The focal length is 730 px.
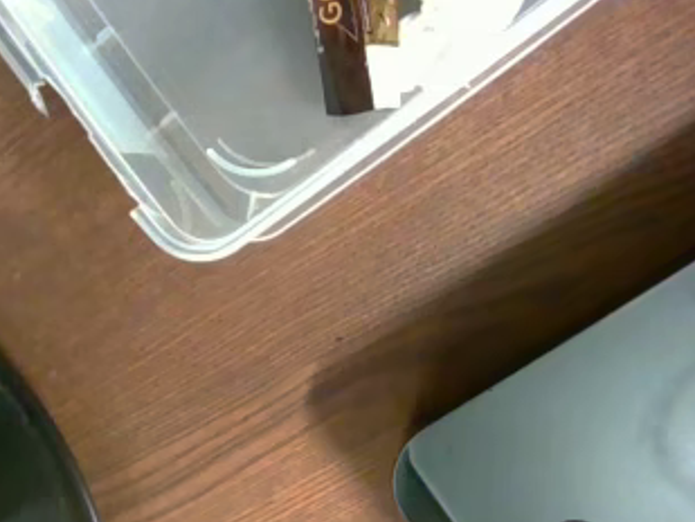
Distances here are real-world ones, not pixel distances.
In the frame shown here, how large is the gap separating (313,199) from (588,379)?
135 mm

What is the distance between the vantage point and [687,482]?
0.33 m

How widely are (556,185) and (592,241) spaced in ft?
0.09

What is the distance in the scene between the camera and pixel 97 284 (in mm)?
324

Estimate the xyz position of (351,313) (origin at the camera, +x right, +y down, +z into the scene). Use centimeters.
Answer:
(0.1, 2.3, 32.6)

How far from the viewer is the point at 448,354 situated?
1.074 feet

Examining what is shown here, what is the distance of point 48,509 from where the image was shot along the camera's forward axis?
327 millimetres

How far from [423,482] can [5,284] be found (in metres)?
0.21

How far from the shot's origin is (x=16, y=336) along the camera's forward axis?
0.33 m

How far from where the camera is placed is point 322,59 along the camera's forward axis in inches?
11.36

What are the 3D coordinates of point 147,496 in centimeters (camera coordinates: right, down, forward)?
(-9.4, 11.1, 33.0)

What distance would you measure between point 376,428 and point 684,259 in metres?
0.14

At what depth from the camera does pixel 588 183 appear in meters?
0.32

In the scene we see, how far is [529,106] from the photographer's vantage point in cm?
32.1

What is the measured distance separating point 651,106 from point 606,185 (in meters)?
0.03

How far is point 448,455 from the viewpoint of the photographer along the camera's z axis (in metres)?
0.33

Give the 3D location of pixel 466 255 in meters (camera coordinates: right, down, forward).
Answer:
(0.048, -0.002, 0.325)

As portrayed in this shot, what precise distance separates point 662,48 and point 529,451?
0.17 m

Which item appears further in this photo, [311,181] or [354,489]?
[354,489]
